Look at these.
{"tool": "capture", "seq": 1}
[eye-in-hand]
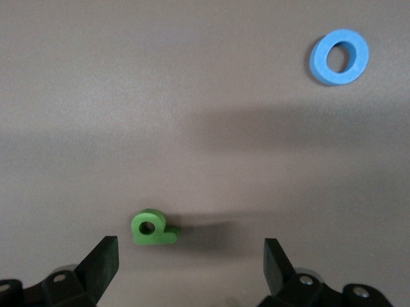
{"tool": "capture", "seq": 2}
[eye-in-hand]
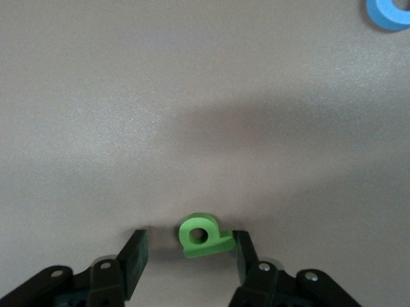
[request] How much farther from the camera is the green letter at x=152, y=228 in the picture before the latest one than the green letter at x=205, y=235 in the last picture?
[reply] 3.0 cm
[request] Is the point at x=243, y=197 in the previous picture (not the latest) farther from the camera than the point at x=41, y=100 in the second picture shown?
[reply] yes
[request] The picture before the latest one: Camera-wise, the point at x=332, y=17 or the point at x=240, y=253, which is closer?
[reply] the point at x=332, y=17
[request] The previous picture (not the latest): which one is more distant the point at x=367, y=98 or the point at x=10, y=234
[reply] the point at x=10, y=234
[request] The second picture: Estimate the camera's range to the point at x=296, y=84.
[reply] approximately 14.0 cm
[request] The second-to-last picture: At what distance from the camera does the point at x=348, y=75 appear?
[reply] approximately 15.3 cm
